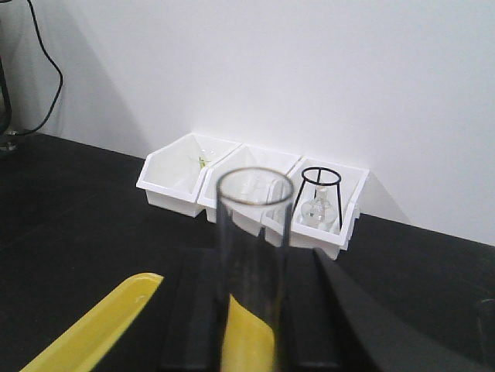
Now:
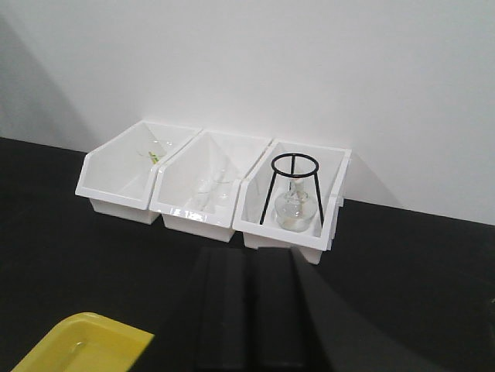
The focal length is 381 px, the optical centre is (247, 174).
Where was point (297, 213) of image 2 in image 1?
[320, 217]
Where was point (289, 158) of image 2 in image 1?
[316, 171]
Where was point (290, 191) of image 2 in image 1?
[315, 198]
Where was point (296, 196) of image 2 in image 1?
[320, 203]
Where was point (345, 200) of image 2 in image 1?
[361, 213]
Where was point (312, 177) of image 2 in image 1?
[335, 186]
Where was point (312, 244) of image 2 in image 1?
[331, 240]
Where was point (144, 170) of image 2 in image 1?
[191, 173]
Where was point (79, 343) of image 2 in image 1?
[141, 297]
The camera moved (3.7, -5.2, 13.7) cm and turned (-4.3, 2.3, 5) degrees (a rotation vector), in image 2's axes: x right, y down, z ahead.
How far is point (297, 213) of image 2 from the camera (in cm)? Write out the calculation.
In image 1: (320, 217)
Lens distortion: small
Corrected for the turn = (320, 217) rotated by (4.3, -2.3, -5) degrees = (306, 182)
Shift in y = 182 − 213 = -31 px
Pixels from centre = 182 − 174 = 8 px
Depth = (focal length × move down − pixels from centre × move ahead) / shift = (381 × (-5.2) − 8 × 13.7) / (-31) = (-1981.2 − 109.6) / (-31) = -2090.8 / (-31) = 67.4 cm
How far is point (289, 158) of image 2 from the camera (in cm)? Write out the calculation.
In image 1: (316, 171)
Lens distortion: small
Corrected for the turn = (316, 171) rotated by (4.3, -2.3, -5) degrees = (299, 137)
Shift in y = 137 − 158 = -21 px
Pixels from centre = 137 − 174 = -37 px
Depth = (focal length × move down − pixels from centre × move ahead) / shift = (381 × (-5.2) − (-37) × 13.7) / (-21) = (-1981.2 − (-506.9)) / (-21) = -1474.3 / (-21) = 70.2 cm
